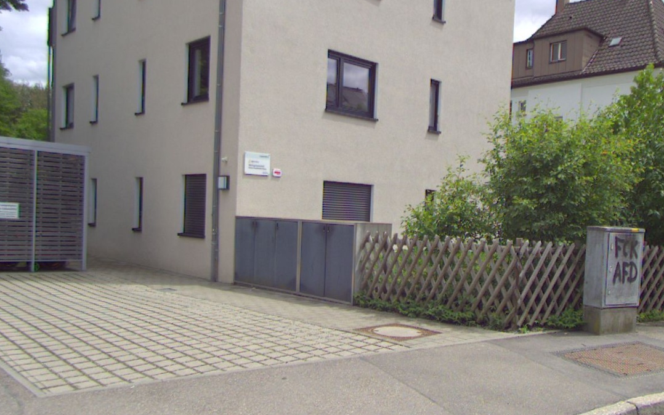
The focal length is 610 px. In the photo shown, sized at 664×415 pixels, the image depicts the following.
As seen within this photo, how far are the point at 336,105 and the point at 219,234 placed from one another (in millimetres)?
3883

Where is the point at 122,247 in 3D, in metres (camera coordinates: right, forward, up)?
(-5.34, 15.79, -0.99)

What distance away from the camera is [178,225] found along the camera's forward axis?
45.0 feet

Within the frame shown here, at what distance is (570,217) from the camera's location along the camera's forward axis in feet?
27.5

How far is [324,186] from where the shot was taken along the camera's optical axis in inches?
541

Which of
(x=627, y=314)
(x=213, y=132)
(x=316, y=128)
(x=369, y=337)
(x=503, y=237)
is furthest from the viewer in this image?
(x=316, y=128)

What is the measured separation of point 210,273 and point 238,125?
289cm

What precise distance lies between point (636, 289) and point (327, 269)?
16.5ft

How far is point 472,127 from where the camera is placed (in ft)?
56.3

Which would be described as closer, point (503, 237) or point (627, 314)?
point (627, 314)

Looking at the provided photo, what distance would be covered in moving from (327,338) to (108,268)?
26.0 feet

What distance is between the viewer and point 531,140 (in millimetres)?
8219

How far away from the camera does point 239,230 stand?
11739 millimetres

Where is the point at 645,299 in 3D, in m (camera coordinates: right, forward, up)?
(4.63, 8.69, -1.30)

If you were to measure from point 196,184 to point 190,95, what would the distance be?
1861 mm

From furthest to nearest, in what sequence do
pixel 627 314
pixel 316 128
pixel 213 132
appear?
pixel 316 128
pixel 213 132
pixel 627 314

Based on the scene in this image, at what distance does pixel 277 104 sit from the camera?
12654 mm

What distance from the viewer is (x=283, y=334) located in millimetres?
6926

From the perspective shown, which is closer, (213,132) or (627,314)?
(627,314)

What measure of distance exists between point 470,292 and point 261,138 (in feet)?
19.8

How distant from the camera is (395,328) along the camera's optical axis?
23.9 feet

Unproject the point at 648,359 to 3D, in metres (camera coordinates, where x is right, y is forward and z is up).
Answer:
(3.37, 6.24, -1.56)
